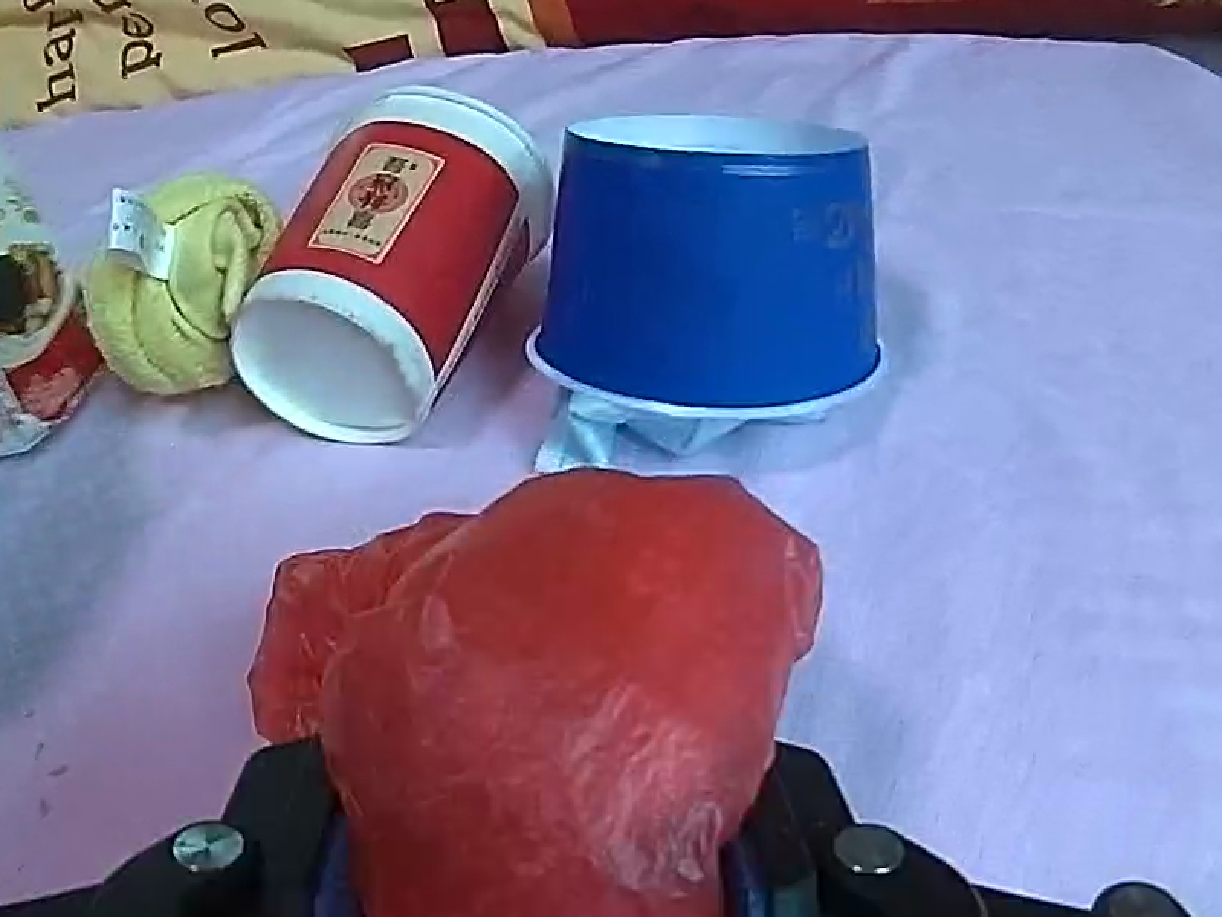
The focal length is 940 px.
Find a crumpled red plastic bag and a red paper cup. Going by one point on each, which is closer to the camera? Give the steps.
Crumpled red plastic bag: pixel (550, 719), depth ≈ 8.3 cm
Red paper cup: pixel (397, 262), depth ≈ 21.7 cm
Depths: 8.3 < 21.7
Answer: crumpled red plastic bag
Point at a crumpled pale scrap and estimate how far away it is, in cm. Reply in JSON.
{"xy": [627, 434], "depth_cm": 20.8}
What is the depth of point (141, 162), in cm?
46.5
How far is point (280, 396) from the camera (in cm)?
23.5
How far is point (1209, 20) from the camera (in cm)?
36.0
